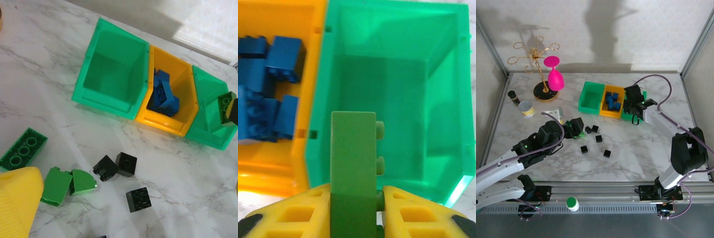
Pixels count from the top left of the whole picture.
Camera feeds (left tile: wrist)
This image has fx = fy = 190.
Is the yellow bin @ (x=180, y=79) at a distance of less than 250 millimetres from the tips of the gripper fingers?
No.
